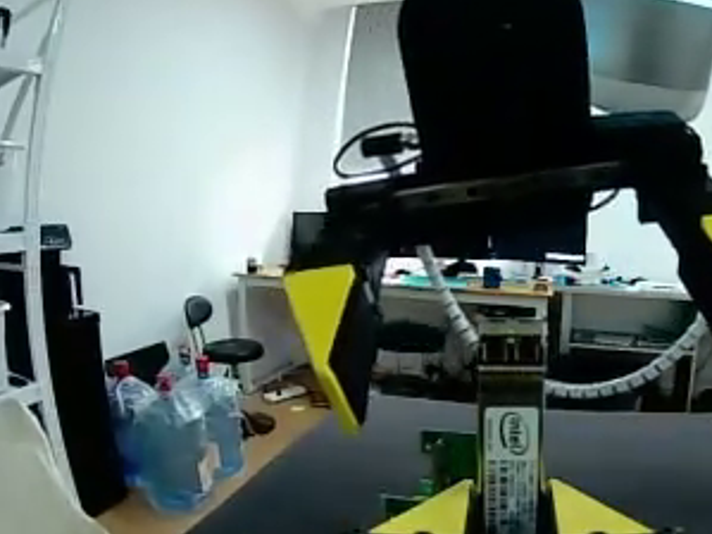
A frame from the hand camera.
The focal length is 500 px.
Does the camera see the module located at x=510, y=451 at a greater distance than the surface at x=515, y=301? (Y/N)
N
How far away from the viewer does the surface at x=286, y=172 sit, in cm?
approx. 339.6 centimetres
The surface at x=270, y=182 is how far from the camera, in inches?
approx. 127.9 inches
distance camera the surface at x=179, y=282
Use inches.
approx. 100.6 inches
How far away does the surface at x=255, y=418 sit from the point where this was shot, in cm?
approx. 251.1 centimetres
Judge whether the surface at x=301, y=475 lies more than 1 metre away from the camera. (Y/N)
N
